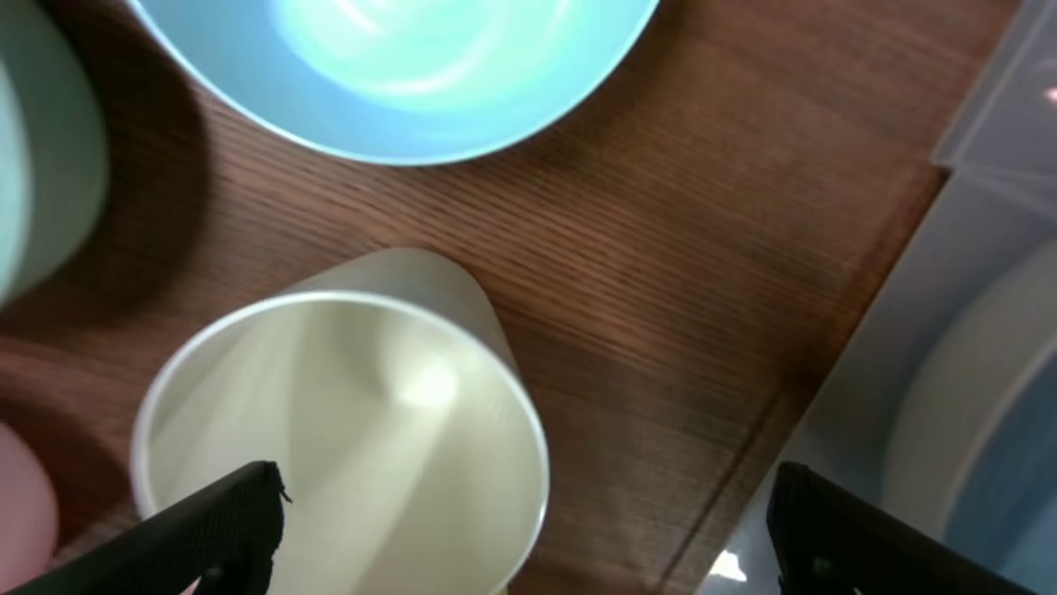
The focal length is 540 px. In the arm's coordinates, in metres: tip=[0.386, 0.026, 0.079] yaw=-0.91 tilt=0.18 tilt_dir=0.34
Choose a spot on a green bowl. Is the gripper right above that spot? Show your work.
Green bowl: pixel (53, 139)
Spot straight below the gripper: (512, 321)
Offset right in the picture: about -0.113 m
Offset up in the picture: about 0.059 m
Picture right, in the arm's axes = (cos(yaw), sin(yaw)) = (cos(-0.91), sin(-0.91)) = (0.614, -0.790)
Picture up, in the arm's axes = (-sin(yaw), cos(yaw)) = (0.790, 0.614)
Move = offset right * picture right + offset up * picture up = -0.113 * (0.614, -0.790) + 0.059 * (0.790, 0.614) = (-0.023, 0.125) m
Goal = tip + move = (0.386, 0.026) + (-0.023, 0.125) = (0.363, 0.151) m
Distance to move = sqrt((-0.023)^2 + 0.125^2) = 0.127 m
Lined up (within 0.02 m)? 0.127 >= 0.02, so no
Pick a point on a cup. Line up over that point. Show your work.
Cup: pixel (350, 382)
Spot straight below the gripper: (512, 321)
Offset right in the picture: about -0.054 m
Offset up in the picture: about -0.019 m
Picture right, in the arm's axes = (cos(yaw), sin(yaw)) = (cos(-0.91), sin(-0.91)) = (0.614, -0.790)
Picture up, in the arm's axes = (-sin(yaw), cos(yaw)) = (0.790, 0.614)
Move = offset right * picture right + offset up * picture up = -0.054 * (0.614, -0.790) + (-0.019) * (0.790, 0.614) = (-0.048, 0.031) m
Goal = tip + move = (0.386, 0.026) + (-0.048, 0.031) = (0.338, 0.057) m
Distance to move = sqrt((-0.048)^2 + 0.031^2) = 0.057 m
Already lined up (within 0.02 m)? 0.057 >= 0.02, so no
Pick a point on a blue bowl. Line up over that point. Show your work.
Blue bowl: pixel (390, 81)
Spot straight below the gripper: (512, 321)
Offset right in the picture: about -0.036 m
Offset up in the picture: about 0.076 m
Picture right, in the arm's axes = (cos(yaw), sin(yaw)) = (cos(-0.91), sin(-0.91)) = (0.614, -0.790)
Picture up, in the arm's axes = (-sin(yaw), cos(yaw)) = (0.790, 0.614)
Move = offset right * picture right + offset up * picture up = -0.036 * (0.614, -0.790) + 0.076 * (0.790, 0.614) = (0.038, 0.075) m
Goal = tip + move = (0.386, 0.026) + (0.038, 0.075) = (0.424, 0.101) m
Distance to move = sqrt(0.038^2 + 0.075^2) = 0.084 m
Already lined up (within 0.02 m)? 0.084 >= 0.02, so no
